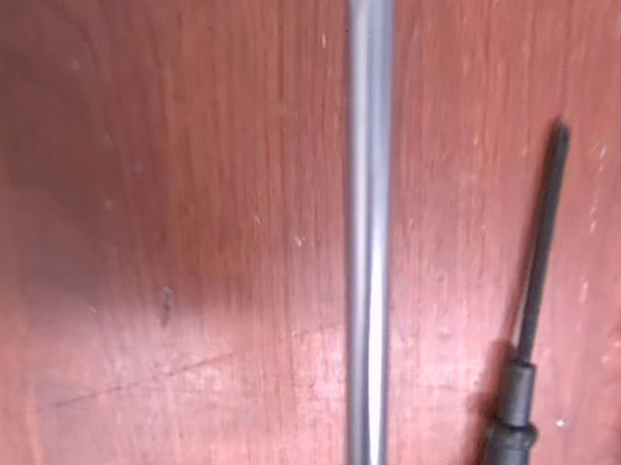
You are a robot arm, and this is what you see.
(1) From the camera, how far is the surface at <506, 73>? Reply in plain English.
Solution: Its depth is about 17.2 centimetres.
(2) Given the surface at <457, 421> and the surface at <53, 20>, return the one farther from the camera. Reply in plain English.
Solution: The surface at <457, 421> is further.
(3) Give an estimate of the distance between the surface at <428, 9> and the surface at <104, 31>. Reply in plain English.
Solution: It comes to 8.1 centimetres.
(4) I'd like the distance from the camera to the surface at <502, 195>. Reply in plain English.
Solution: Somewhere near 17.8 centimetres.
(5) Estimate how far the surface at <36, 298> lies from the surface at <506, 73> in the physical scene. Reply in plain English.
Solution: 13.8 centimetres or so.
